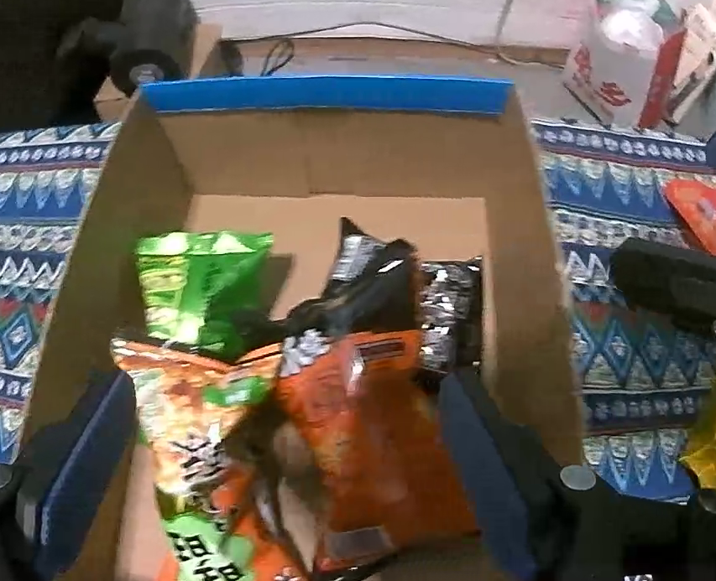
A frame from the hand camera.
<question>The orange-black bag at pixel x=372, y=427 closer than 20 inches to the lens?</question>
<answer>Yes.</answer>
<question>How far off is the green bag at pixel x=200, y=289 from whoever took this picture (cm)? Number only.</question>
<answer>27</answer>
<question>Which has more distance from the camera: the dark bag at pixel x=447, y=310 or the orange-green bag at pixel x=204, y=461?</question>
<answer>dark bag</answer>
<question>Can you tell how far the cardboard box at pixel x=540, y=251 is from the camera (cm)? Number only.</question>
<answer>23</answer>
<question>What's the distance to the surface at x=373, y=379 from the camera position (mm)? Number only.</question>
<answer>229</answer>
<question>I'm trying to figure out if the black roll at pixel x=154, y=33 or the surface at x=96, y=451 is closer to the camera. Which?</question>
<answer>surface at x=96, y=451</answer>
